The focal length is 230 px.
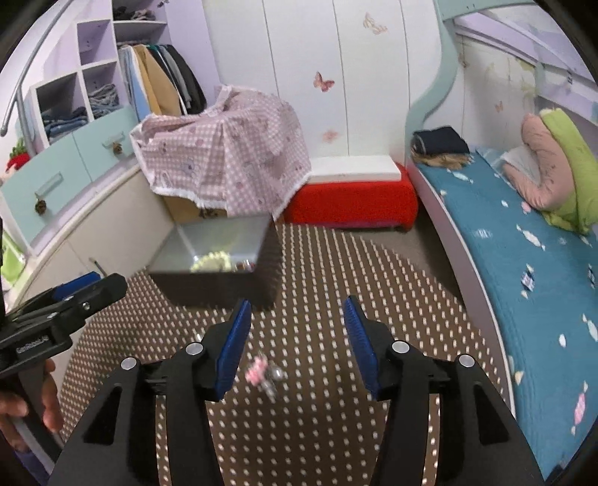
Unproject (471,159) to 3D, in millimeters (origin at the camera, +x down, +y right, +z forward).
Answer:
(-579, 1138, 1085)

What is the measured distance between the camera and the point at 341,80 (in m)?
1.082

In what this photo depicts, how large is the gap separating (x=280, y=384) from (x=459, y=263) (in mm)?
806

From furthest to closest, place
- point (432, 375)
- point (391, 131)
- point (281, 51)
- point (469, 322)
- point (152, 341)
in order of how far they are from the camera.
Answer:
point (391, 131) → point (281, 51) → point (152, 341) → point (469, 322) → point (432, 375)

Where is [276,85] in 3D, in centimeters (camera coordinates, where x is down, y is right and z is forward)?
(-99.7, -10.9, 114.7)

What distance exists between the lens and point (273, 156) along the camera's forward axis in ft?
3.155

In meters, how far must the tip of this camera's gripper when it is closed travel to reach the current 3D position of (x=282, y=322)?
0.116

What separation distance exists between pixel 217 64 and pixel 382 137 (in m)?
1.164

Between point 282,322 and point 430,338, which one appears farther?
point 282,322

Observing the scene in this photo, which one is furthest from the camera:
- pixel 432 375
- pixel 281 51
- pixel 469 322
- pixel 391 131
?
pixel 391 131

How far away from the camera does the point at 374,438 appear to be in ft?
0.432

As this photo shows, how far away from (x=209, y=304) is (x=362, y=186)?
1100mm

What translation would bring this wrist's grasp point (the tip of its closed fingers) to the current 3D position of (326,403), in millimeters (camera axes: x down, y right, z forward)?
(95, 26, 35)

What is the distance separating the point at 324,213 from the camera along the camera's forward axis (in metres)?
1.314

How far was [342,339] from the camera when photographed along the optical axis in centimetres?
20.9

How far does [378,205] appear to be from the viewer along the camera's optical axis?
1230 mm

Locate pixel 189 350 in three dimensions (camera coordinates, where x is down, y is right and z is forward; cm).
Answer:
(3.7, -3.8, 7.2)

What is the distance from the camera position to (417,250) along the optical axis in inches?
47.81

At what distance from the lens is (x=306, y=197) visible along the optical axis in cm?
125.4

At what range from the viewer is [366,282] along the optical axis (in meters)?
0.256

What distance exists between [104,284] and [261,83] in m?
1.463

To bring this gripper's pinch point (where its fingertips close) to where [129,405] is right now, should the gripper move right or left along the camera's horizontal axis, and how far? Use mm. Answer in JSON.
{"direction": "left", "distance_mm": 49}

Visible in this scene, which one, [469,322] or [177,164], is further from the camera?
[177,164]

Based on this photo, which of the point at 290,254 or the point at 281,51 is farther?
the point at 281,51

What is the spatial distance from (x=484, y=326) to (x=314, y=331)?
2.007 ft

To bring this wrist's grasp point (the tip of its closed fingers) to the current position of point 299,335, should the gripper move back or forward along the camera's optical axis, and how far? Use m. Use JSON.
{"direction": "forward", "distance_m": 0.092}

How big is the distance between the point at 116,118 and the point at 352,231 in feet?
4.759
